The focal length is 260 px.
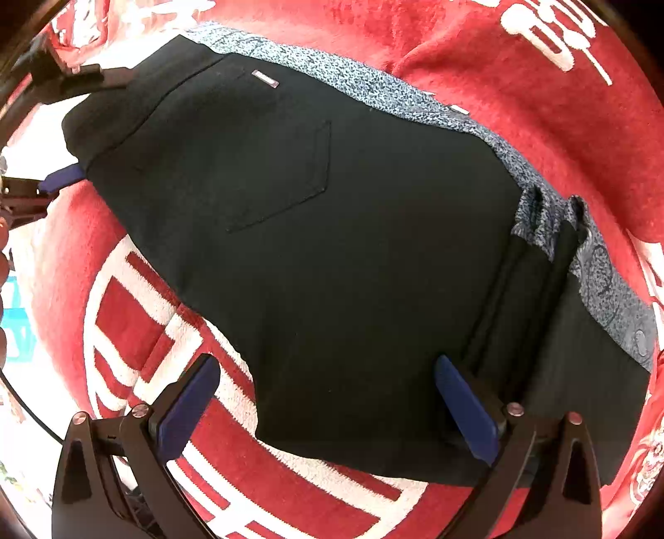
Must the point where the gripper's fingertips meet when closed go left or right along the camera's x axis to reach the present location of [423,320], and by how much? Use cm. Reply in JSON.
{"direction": "right", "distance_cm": 4.4}

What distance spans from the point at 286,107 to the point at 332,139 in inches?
1.73

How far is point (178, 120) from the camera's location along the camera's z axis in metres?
0.140

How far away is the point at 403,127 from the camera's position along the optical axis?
0.138 m

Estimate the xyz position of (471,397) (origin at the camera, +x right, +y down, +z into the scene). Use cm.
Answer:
(5.2, 4.1, 7.4)

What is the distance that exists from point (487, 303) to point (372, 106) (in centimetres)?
14.4

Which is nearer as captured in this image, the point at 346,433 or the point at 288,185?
the point at 346,433

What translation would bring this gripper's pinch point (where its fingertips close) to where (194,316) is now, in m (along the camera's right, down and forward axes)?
(-0.075, -0.018, 0.000)

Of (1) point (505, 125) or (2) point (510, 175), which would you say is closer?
(2) point (510, 175)

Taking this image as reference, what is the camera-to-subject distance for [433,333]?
111mm

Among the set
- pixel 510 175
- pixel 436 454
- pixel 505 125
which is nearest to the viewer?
pixel 436 454

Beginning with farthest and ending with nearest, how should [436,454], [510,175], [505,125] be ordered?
1. [505,125]
2. [510,175]
3. [436,454]

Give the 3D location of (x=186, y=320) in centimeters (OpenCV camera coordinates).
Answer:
(-7.9, 2.1, 12.9)

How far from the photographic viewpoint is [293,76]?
147 millimetres

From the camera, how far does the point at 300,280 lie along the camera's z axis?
4.86 inches

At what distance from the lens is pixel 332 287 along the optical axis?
12.2 cm

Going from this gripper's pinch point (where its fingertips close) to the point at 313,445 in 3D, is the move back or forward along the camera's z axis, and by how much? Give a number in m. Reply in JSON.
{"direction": "back", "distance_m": 0.024}

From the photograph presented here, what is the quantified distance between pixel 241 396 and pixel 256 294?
55 millimetres

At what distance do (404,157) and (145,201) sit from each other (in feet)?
0.541

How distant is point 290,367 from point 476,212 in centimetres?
12.8

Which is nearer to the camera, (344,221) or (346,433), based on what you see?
(346,433)

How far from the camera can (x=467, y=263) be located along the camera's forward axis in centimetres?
11.6

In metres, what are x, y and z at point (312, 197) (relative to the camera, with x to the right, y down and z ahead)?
(-0.007, -0.045, 0.130)

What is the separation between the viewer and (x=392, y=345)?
0.370 ft

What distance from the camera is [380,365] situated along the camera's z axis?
0.364 feet

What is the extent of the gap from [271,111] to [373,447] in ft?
0.669

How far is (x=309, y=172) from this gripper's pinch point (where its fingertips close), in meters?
0.098
